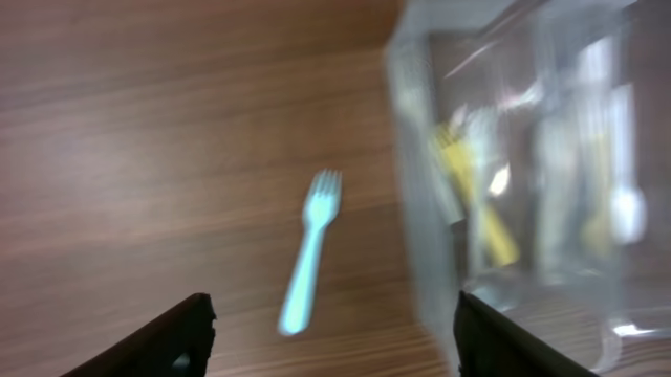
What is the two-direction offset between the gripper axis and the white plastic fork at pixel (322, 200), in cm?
Left 1.2 cm, down 8.0 cm
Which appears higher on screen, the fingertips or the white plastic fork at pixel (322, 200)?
The white plastic fork at pixel (322, 200)
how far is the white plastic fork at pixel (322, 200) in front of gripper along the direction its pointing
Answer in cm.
~21.4 cm
